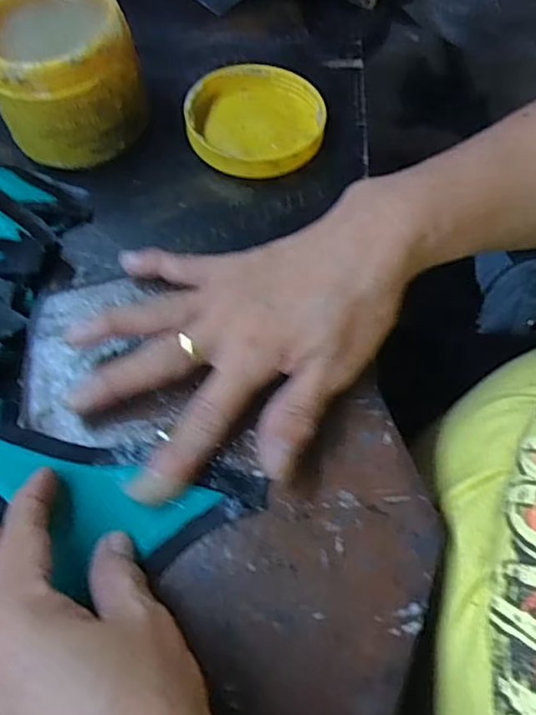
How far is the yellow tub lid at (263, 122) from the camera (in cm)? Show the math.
Endpoints: (183, 118), (327, 118)
Real size ≈ 10.0 cm
Size in the image = 327 − 183 = 144 px
Focal length ≈ 600 px
Distance = focal length × real size / size in the image = 600 × 10.0 / 144 = 41.7 cm
